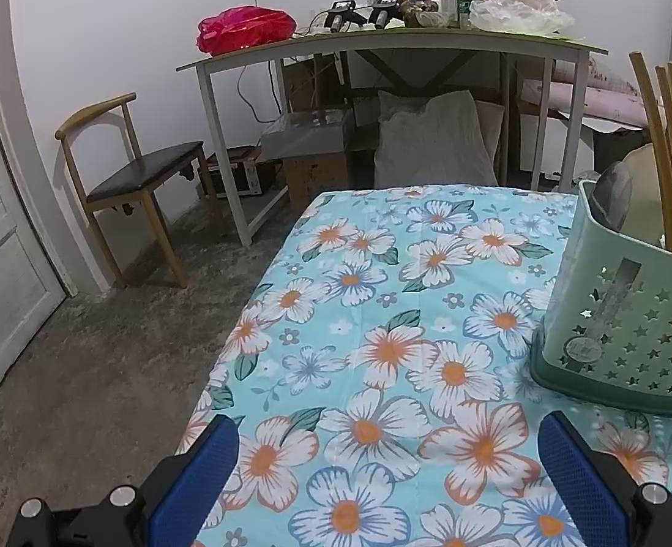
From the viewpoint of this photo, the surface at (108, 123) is 4.0 ft away.
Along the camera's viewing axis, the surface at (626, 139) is 4.7 ft out.
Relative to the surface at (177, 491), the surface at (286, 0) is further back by 5.9 ft.
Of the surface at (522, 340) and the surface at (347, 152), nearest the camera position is the surface at (522, 340).
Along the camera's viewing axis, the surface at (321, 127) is 4.0 ft out.
